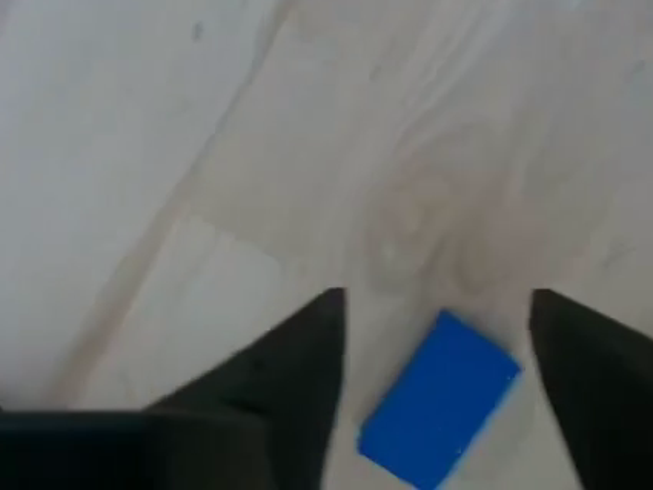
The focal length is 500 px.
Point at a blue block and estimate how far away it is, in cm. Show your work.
Pixel: (437, 400)
Opposite edges: (396, 375), (480, 432)
Size in pixels = √((480 − 396)² + (432 − 375)²) = 102 px
Real size ≈ 3.8 cm
Depth = focal length × real size ÷ size in pixels = 500 × 3.8 ÷ 102 = 18.6 cm
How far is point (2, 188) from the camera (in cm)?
19.5
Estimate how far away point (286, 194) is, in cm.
19.4
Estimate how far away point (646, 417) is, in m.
0.066
